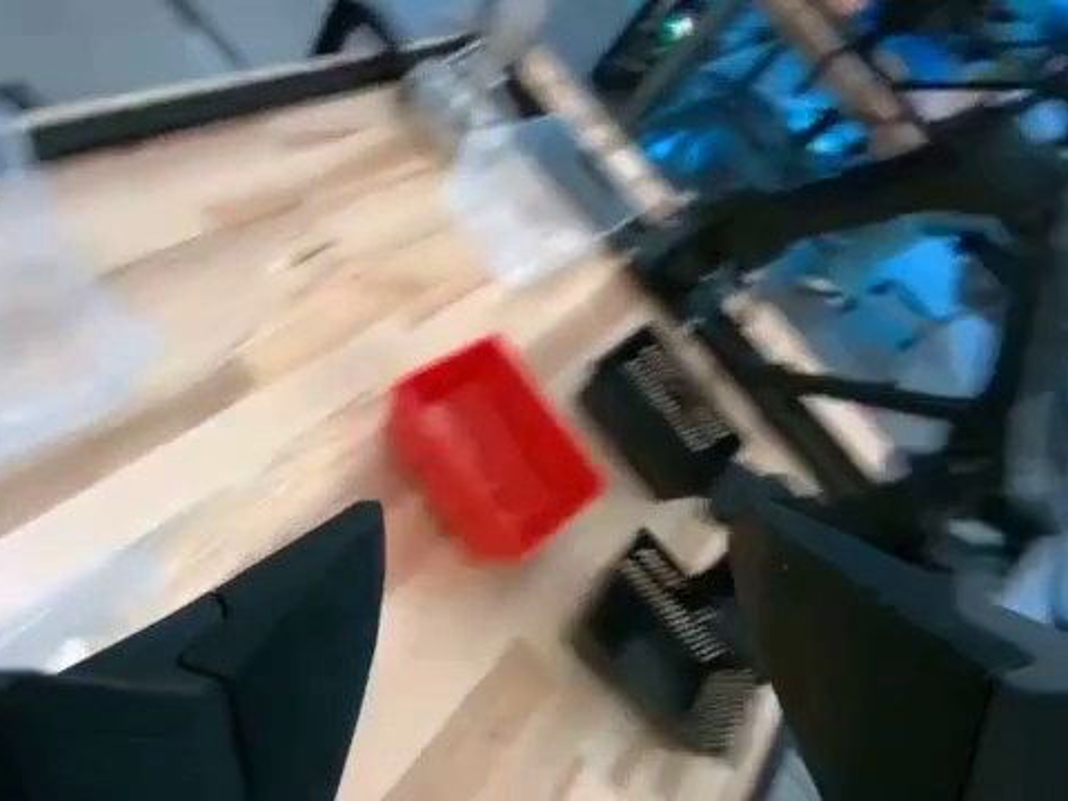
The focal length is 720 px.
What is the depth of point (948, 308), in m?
3.05
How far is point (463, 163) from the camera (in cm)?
75.3
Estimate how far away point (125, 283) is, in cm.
50.9
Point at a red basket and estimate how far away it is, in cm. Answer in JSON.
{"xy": [488, 452], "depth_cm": 60.3}
